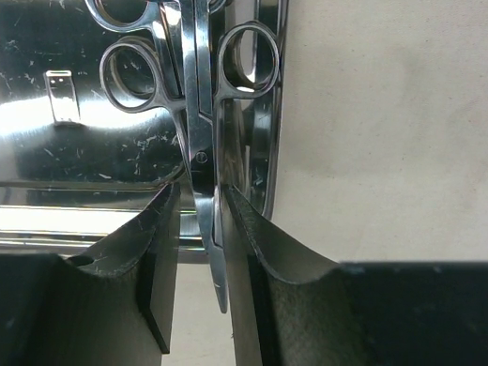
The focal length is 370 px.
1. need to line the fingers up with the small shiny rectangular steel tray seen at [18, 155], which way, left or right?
left
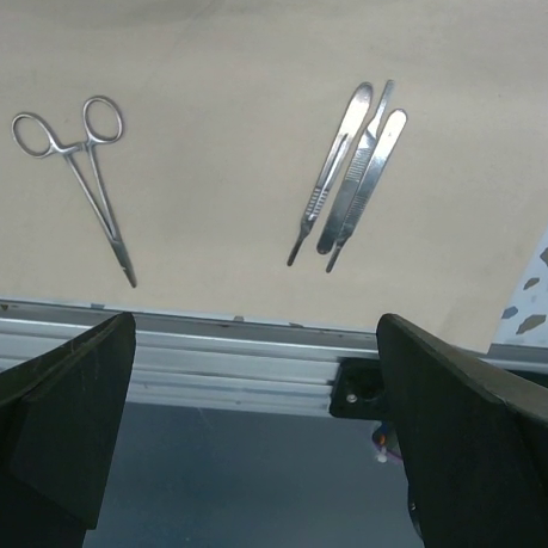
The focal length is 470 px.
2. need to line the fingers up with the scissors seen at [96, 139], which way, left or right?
left
